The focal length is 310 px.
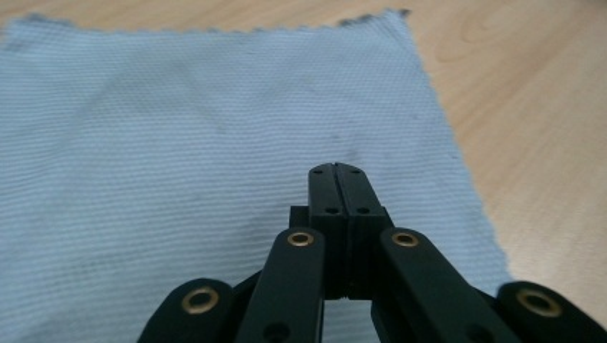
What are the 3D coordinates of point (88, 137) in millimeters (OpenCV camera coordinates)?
(-99, -15, 142)

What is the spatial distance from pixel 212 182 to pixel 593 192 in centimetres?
17.9

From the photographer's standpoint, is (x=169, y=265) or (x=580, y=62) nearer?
(x=169, y=265)

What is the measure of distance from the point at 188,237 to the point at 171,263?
1.1 centimetres

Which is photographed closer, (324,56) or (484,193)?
(484,193)

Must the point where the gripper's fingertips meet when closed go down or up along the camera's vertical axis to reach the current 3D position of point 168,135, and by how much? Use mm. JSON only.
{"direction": "up", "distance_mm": 24}

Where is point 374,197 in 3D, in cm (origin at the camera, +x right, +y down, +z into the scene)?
(2.0, 0.7, 8.6)

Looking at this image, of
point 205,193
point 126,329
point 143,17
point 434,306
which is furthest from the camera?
point 143,17

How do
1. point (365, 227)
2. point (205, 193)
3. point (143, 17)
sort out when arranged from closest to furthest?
point (365, 227) < point (205, 193) < point (143, 17)

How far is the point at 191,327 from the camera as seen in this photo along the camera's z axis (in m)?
0.051

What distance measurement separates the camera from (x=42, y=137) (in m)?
0.140

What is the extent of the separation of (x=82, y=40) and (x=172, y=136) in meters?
0.087

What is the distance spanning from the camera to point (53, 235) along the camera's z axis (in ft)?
0.393

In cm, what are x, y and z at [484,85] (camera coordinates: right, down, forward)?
(10.6, -5.0, 17.9)

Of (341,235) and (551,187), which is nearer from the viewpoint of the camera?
(341,235)

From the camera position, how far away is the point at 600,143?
163mm

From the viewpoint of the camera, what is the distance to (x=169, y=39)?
0.593 feet

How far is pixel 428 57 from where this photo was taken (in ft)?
0.616

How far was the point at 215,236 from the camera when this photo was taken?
0.406ft

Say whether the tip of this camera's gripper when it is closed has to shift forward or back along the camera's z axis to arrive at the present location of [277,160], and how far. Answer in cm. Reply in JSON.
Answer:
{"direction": "forward", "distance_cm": 3.2}

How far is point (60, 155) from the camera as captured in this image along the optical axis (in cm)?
13.6

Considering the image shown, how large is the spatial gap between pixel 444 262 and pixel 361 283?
0.025 meters

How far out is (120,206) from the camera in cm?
12.7

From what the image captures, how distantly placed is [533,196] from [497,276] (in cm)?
4.6

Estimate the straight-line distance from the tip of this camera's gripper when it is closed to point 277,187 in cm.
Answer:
3.3

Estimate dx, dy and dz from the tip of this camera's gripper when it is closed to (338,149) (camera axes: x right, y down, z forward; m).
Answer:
(0.007, -0.017, 0.038)

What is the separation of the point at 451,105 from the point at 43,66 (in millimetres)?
218
